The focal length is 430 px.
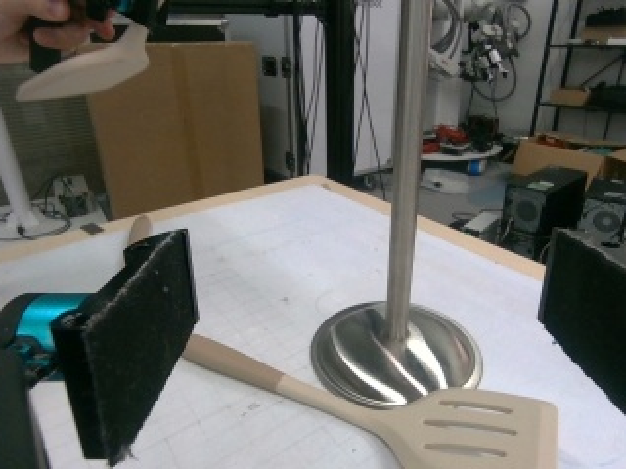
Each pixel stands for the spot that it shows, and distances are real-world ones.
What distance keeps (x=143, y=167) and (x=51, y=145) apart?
81.8 centimetres

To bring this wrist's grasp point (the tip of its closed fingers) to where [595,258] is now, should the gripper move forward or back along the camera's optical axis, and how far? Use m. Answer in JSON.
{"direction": "back", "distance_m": 0.035}

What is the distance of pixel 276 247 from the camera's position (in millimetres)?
570

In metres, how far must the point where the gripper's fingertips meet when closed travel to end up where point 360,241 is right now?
0.47

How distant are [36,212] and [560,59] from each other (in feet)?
11.38

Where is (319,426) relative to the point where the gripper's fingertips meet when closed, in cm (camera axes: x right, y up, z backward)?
(-0.7, -13.3, -19.4)

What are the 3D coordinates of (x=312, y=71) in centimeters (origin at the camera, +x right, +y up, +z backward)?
(-0.3, 70.4, -182.8)

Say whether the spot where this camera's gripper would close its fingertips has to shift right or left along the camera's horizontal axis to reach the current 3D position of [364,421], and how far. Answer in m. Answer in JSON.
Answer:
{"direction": "right", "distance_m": 0.026}

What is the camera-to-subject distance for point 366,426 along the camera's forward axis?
0.986 feet

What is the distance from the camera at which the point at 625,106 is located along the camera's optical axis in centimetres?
249.1

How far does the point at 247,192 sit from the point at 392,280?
19.21 inches

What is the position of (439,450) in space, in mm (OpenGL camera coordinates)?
(77, -133, -258)

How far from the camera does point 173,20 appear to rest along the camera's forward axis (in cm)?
201.3

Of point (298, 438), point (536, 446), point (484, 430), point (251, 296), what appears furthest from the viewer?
point (251, 296)

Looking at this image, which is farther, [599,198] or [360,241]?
[599,198]

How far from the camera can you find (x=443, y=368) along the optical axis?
34.3 cm

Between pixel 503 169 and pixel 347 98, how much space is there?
1958mm

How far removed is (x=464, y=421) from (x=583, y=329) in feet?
0.72

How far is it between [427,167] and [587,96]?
1076 millimetres

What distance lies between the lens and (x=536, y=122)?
3.17 meters

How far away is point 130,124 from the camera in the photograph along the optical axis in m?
1.82

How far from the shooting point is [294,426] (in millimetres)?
307

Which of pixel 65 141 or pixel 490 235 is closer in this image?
pixel 490 235

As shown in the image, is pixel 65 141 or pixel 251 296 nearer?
pixel 251 296

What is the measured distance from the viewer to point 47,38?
35.7 centimetres

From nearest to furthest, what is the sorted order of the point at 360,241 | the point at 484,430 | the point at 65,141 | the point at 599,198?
the point at 484,430, the point at 360,241, the point at 599,198, the point at 65,141

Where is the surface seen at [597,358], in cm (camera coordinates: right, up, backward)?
(5.3, -2.3, -7.8)
